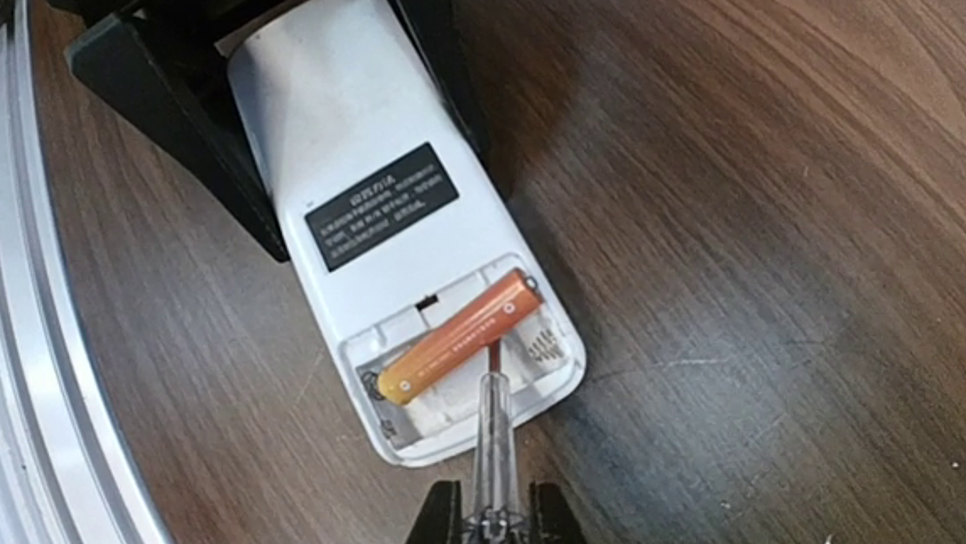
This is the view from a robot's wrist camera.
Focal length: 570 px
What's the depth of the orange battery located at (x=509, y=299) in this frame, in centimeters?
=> 12.4 centimeters.
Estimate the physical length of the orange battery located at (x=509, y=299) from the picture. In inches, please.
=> 1.7 inches.
